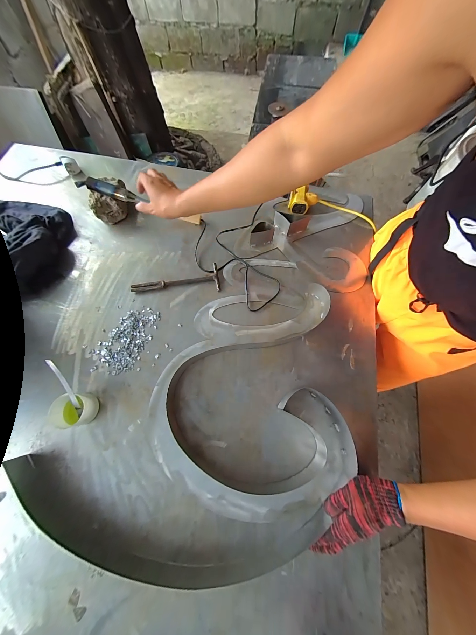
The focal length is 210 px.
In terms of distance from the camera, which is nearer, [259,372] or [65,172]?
[259,372]

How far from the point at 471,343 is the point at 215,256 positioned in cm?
60.1

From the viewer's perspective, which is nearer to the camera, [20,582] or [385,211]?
[20,582]

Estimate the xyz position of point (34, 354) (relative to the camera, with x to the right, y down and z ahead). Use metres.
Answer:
(-0.486, 0.089, 0.511)

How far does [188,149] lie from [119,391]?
1887 millimetres

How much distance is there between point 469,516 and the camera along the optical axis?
0.910ft

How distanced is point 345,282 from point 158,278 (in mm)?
498

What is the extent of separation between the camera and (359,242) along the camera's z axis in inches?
24.73

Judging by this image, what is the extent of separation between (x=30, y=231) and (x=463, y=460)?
1.772 meters

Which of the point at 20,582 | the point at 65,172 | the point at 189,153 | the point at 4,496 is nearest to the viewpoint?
the point at 20,582

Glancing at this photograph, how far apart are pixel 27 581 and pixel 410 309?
34.90 inches

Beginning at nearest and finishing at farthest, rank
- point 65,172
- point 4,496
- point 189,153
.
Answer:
point 4,496
point 65,172
point 189,153

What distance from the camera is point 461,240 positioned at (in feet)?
0.817

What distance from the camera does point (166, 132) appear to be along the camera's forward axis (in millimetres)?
1373

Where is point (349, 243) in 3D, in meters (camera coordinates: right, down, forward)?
(0.324, -0.214, 0.624)

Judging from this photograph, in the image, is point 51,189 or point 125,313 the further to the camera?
point 51,189

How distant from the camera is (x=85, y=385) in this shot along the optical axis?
483 millimetres

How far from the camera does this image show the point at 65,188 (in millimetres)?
687

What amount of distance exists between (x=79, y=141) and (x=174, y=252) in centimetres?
129.9

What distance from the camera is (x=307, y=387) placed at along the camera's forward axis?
0.479m

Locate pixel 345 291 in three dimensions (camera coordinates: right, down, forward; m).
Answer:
(0.282, -0.069, 0.562)

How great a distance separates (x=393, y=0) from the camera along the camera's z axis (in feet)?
0.515

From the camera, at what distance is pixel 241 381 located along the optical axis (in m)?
0.486
